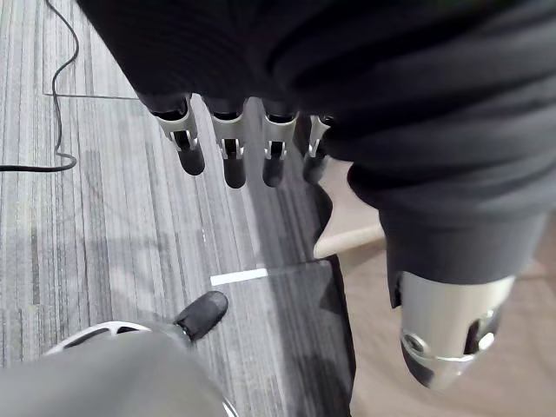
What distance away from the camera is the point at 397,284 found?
0.076 meters

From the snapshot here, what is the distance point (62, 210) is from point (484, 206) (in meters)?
0.705

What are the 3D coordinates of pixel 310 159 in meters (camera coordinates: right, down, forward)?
(0.015, -0.033, 0.150)

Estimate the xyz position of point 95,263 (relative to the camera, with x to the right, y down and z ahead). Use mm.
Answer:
(-388, 96, 539)

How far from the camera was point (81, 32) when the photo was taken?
67.0 cm

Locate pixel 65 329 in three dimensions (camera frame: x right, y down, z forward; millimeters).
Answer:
(-411, 212, 492)

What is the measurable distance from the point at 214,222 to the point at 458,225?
0.619m

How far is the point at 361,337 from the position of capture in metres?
0.518

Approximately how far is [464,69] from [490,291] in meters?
0.048

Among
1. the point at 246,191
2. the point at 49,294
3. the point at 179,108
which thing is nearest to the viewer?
the point at 179,108

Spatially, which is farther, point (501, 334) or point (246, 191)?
point (246, 191)

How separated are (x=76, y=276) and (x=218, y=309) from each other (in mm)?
285

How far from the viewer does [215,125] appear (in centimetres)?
14.4

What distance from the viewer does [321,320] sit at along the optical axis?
64.4 cm

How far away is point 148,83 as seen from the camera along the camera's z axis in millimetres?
86

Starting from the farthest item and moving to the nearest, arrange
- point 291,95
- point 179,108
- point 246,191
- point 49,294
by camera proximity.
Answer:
point 246,191 > point 49,294 > point 179,108 > point 291,95

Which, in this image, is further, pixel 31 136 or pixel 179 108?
pixel 31 136

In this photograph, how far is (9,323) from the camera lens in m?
0.471

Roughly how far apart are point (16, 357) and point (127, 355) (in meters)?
0.478

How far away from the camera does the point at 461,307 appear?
6.4 centimetres

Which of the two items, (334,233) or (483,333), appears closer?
(483,333)

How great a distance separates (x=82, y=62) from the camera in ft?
2.131

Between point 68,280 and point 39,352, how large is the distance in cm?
13.0
